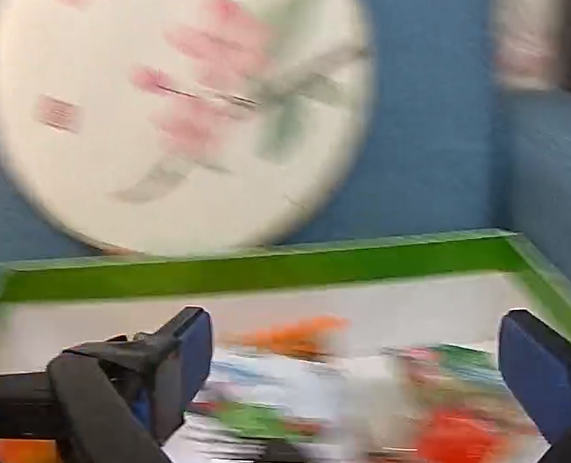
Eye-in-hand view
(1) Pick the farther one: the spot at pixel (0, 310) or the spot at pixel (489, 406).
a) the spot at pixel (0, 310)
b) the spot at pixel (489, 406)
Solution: a
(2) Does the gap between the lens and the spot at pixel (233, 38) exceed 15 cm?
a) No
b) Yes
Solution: b
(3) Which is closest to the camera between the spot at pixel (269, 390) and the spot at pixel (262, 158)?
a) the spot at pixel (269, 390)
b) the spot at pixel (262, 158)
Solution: a
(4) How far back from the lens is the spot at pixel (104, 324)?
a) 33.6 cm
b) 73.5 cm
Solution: a
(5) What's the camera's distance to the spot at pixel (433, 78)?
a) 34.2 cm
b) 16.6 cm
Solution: a
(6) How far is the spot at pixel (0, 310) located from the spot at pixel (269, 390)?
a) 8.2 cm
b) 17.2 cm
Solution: b
